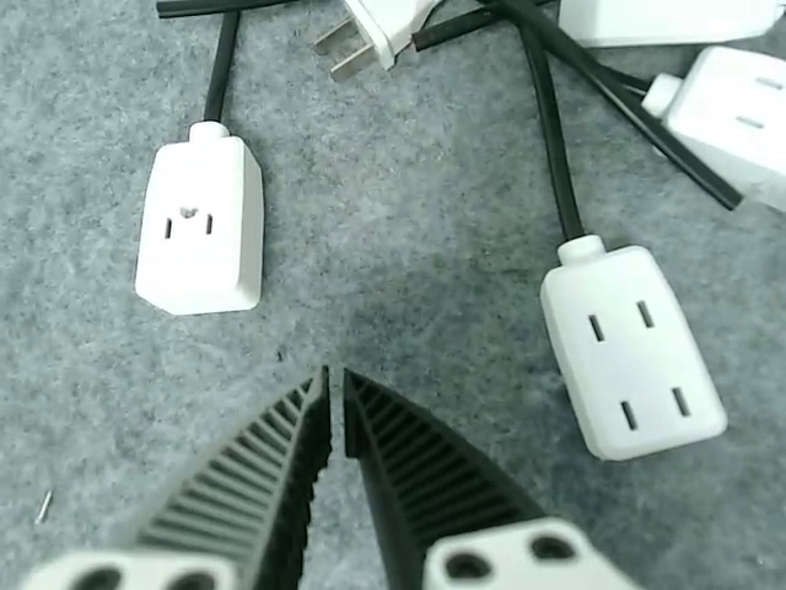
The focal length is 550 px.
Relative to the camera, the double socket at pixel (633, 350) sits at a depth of 13.3 centimetres.
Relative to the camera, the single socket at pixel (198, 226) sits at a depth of 15.2 centimetres.
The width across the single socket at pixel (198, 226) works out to 3.3 centimetres.
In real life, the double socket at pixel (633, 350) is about 5.6 centimetres long.
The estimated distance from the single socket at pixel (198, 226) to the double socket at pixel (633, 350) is 11.6 centimetres.
